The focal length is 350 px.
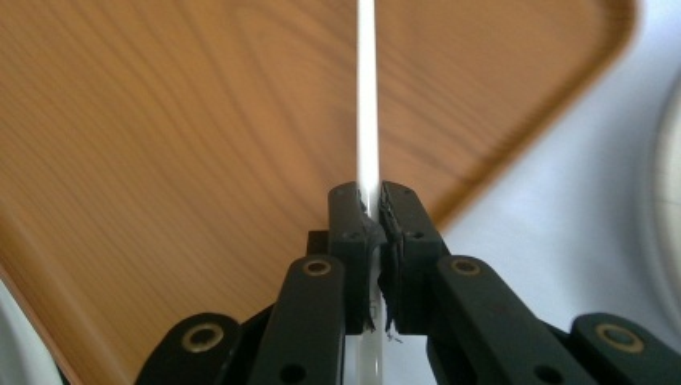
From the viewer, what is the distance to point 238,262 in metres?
0.139

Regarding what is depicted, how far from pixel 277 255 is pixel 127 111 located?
0.308ft

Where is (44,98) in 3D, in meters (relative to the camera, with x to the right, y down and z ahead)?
(-0.136, -0.043, 0.159)

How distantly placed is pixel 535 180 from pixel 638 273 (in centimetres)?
5.0

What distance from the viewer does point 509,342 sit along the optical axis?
0.167 ft

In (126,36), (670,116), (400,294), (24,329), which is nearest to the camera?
(400,294)

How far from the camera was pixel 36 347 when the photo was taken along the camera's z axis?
0.136 meters

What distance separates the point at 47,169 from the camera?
0.502 feet

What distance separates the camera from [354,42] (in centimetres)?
15.2

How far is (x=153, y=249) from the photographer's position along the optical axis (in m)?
0.143

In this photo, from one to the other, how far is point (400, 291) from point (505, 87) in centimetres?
10.8

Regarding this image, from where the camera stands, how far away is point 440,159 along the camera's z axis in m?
0.141

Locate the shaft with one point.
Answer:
(367,89)

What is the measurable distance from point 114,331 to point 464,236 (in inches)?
5.71

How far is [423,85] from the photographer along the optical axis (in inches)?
5.76

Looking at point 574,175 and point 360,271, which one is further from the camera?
point 574,175

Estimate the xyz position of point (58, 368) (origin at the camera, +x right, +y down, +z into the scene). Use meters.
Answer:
(-0.108, 0.068, 0.133)

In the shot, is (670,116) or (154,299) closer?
(670,116)
